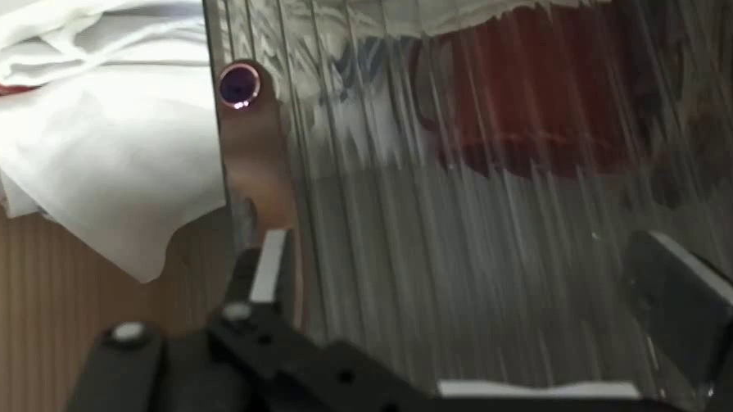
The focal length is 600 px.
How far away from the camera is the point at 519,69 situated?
21.2 cm

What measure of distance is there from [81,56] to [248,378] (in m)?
0.201

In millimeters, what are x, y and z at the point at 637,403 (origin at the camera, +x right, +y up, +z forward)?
(43, -31, 98)

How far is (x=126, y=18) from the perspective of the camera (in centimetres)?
24.7

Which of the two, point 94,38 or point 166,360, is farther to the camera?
point 94,38

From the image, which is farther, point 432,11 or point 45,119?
point 45,119

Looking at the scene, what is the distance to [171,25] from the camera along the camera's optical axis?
0.810ft

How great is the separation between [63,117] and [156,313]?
0.187 m

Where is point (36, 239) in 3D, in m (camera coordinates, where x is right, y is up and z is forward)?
(-0.215, -0.022, 0.386)

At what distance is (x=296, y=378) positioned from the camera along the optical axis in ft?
0.299

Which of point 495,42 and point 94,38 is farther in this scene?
point 94,38

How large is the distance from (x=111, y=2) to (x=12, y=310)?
0.741ft

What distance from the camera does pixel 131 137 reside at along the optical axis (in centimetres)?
31.1

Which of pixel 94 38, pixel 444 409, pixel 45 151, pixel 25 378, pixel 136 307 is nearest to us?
pixel 444 409

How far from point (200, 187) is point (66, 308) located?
13.0 centimetres

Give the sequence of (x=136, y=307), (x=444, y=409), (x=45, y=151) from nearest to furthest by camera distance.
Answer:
(x=444, y=409), (x=45, y=151), (x=136, y=307)

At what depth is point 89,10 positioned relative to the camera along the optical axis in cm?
24.3

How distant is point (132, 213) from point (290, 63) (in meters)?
0.189

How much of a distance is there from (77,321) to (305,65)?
282 mm

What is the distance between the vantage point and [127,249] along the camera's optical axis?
37.5 cm

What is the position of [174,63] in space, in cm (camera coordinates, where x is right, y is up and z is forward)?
(-8.6, 6.4, 26.5)

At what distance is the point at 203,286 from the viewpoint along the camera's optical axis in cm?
41.9

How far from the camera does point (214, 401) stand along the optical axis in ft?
0.373
